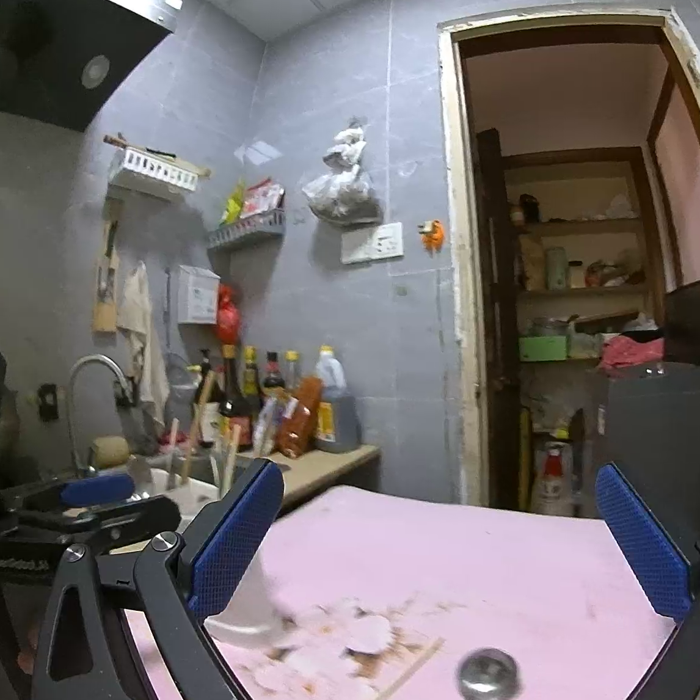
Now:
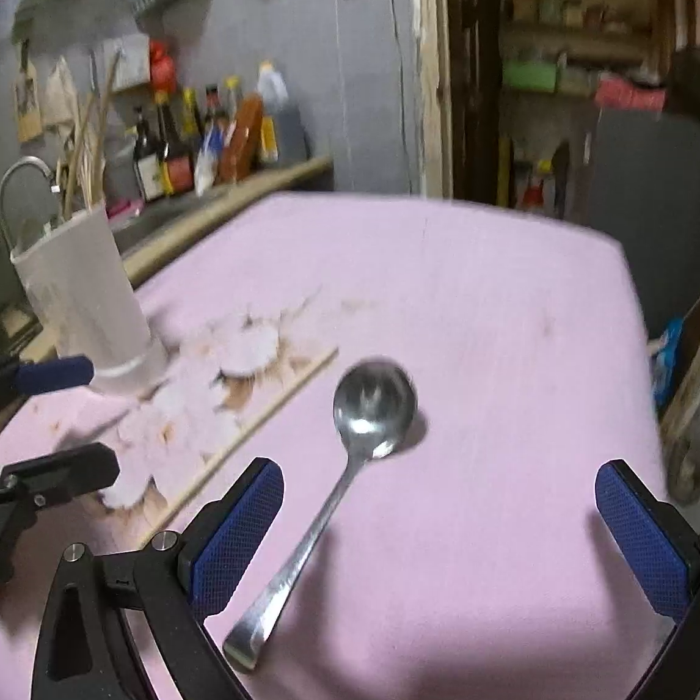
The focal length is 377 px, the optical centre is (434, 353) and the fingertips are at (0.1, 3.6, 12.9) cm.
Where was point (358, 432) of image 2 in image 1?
[482, 692]
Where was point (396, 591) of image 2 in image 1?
out of view
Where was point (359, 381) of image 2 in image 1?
[480, 663]
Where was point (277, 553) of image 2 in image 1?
out of view
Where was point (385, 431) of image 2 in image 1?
[499, 690]
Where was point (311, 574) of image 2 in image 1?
out of view
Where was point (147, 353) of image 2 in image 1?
[274, 622]
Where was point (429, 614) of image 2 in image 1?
out of view
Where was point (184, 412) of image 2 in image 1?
[320, 674]
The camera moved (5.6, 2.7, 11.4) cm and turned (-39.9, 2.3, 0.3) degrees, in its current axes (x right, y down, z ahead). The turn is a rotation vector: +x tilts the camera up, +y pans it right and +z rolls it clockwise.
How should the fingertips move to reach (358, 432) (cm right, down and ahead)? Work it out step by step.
In image 1: (482, 692)
Lens distortion: too large to triangulate
Estimated depth ≈ 16.3 cm
Right of the camera = (x − centre x) × depth ÷ focal length = (358 − 434) × 16.3 ÷ 377 = -3.3 cm
Down from the camera = (y − centre y) × depth ÷ focal length = (432 − 353) × 16.3 ÷ 377 = 3.4 cm
From the fingertips = (right, down, depth) − fingertips = (-3.3, 3.4, 16.3) − (0.1, 3.6, 12.9) = (-3.4, -0.2, 3.4) cm
Between the fingers? no
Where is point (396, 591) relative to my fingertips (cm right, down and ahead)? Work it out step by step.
In image 1: out of view, so can't triangulate
Estimated depth ≈ 12.0 cm
Right of the camera ≈ -1.4 cm
Down from the camera ≈ 8.9 cm
From the fingertips = (right, down, depth) − fingertips = (-1.4, 8.9, 12.0) − (0.1, 3.6, 12.9) = (-1.5, 5.3, -0.9) cm
Between the fingers? no
